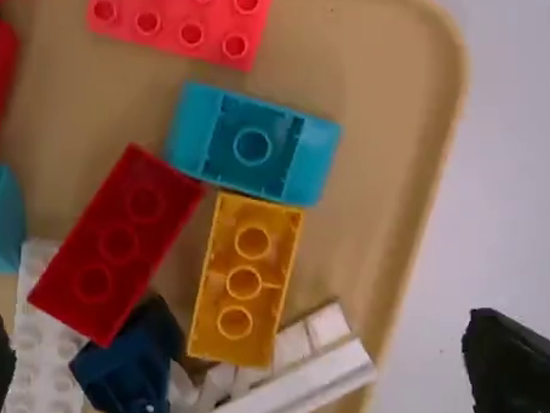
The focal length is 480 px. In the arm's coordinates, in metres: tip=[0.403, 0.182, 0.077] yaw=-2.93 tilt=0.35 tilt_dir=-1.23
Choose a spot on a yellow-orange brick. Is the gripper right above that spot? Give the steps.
Yellow-orange brick: at (246, 280)
Going straight down, the gripper lands at: (249, 236)
Offset right in the picture ≈ -0.002 m
Offset up in the picture ≈ -0.017 m
Picture right, in the arm's axes = (cos(yaw), sin(yaw)) = (cos(-2.93), sin(-2.93)) = (-0.978, -0.210)
Picture up, in the arm's axes = (-sin(yaw), cos(yaw)) = (0.210, -0.978)
Move = offset right × picture right + offset up × picture up = -0.002 × (-0.978, -0.210) + (-0.017) × (0.210, -0.978) = (-0.002, 0.017) m
New position = tip + move = (0.403, 0.182) + (-0.002, 0.017) = (0.401, 0.199) m
Length of the move = √((-0.002)² + 0.017²) = 0.017 m
Lined up (within 0.02 m)? 0.017 < 0.02, so yes
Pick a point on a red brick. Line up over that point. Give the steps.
Red brick: at (181, 6)
Going straight down, the gripper lands at: (249, 236)
Offset right in the picture ≈ -0.025 m
Offset up in the picture ≈ 0.085 m
Picture right, in the arm's axes = (cos(yaw), sin(yaw)) = (cos(-2.93), sin(-2.93)) = (-0.978, -0.210)
Picture up, in the arm's axes = (-sin(yaw), cos(yaw)) = (0.210, -0.978)
Move = offset right × picture right + offset up × picture up = -0.025 × (-0.978, -0.210) + 0.085 × (0.210, -0.978) = (0.042, -0.078) m
New position = tip + move = (0.403, 0.182) + (0.042, -0.078) = (0.445, 0.104) m
Length of the move = √(0.042² + (-0.078)²) = 0.089 m
Lined up before the move (within 0.02 m)? 0.089 ≥ 0.02, so no
